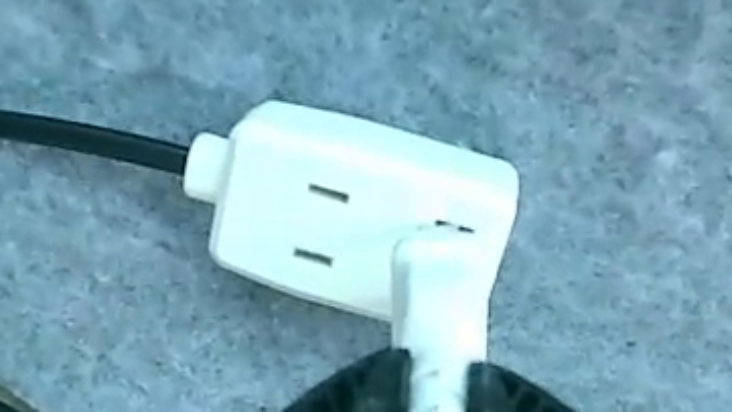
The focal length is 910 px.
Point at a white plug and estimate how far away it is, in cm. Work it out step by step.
Position in the image: (315, 193)
Edges: (187, 167), (501, 256)
Size in the image = √((501 - 187)² + (256 - 167)²) = 326 px
Physical size ≈ 5.6 cm
Depth = focal length · physical size / size in the image = 910 · 5.6 / 326 = 15.6 cm
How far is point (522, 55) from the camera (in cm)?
16.0
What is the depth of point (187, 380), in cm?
18.4
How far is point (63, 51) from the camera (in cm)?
16.4
